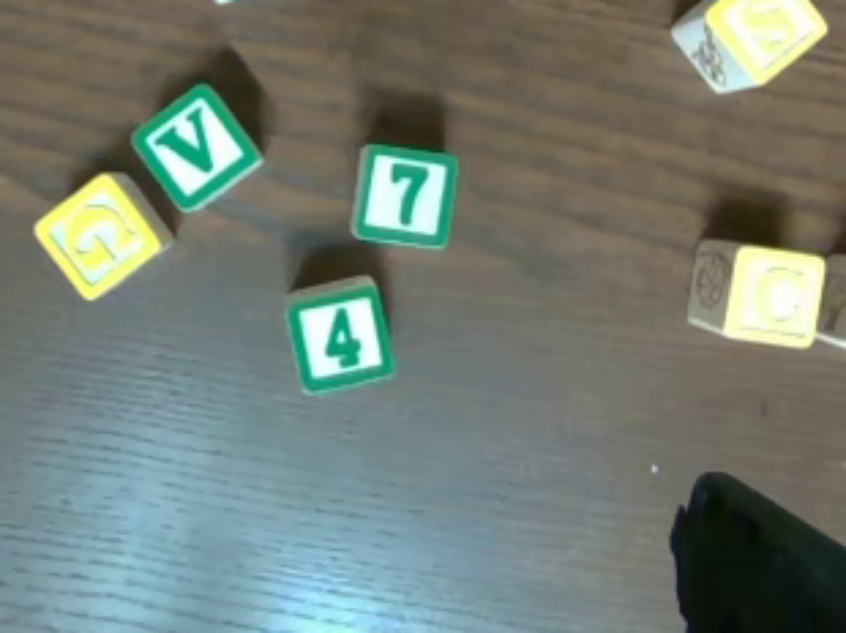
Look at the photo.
A gripper closing on the yellow cube near (99, 233) needs an opening of about 33 millimetres.
The green cube near (197, 151) has a width of 31 millimetres.
Looking through the camera, the yellow cube near (99, 233) is about 279 millimetres away.
